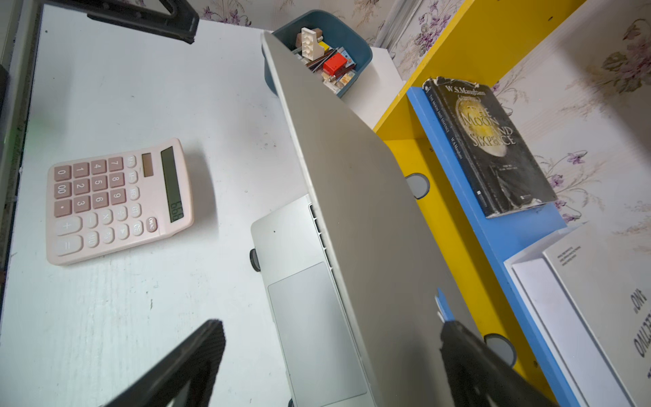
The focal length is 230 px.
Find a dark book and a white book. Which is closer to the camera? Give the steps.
Dark book: pixel (509, 184), depth ≈ 31.7 cm
White book: pixel (575, 293), depth ≈ 23.6 cm
Compare the depths: 23.6 < 31.7
Closer: white book
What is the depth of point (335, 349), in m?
0.246
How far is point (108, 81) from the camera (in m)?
0.341
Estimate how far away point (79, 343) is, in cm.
23.0
